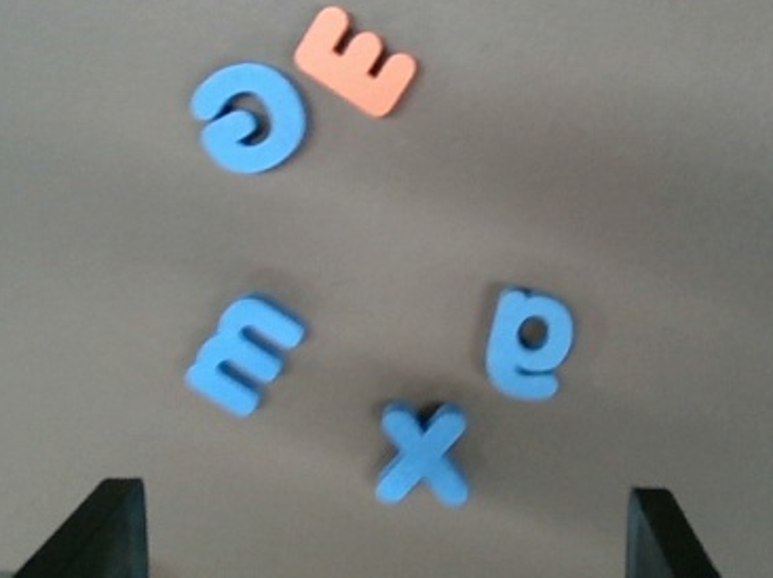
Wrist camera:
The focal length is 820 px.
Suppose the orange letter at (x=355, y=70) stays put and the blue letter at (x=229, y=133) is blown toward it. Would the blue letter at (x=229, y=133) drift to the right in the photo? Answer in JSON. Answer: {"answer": "yes"}
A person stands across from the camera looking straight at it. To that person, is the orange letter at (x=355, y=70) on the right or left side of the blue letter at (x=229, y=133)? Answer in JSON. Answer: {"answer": "left"}
